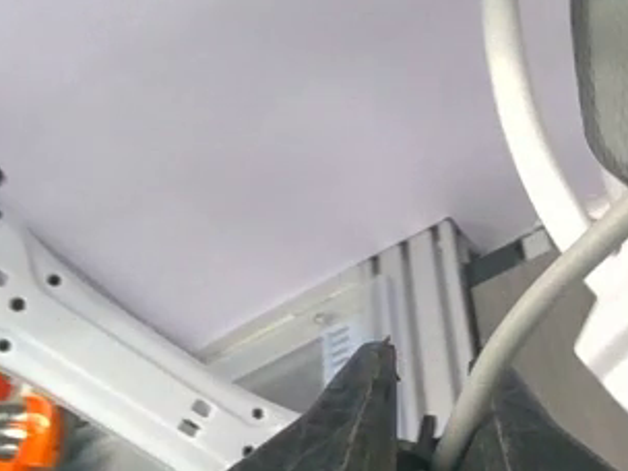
(1) What's the depth to point (542,50)? Tell me briefly.
Solution: Point (542,50) sits 64.0 cm from the camera.
(2) What's the depth to point (544,362)? Tell me briefly.
Solution: Point (544,362) sits 58.5 cm from the camera.
(3) What's the depth to point (323,281)? Tell me briefly.
Solution: Point (323,281) sits 79.7 cm from the camera.
(4) What's the depth to point (217,56)? Tell me briefly.
Solution: Point (217,56) sits 65.0 cm from the camera.
(5) What's the depth to point (407,284)? Tell me briefly.
Solution: Point (407,284) sits 72.3 cm from the camera.
(6) What's the depth to point (562,333)? Tell me briefly.
Solution: Point (562,333) sits 59.0 cm from the camera.
(7) how far is it point (407,284) to point (168,232)
Tell me briefly.
Solution: As the crow flies, point (407,284) to point (168,232) is 20.2 cm.
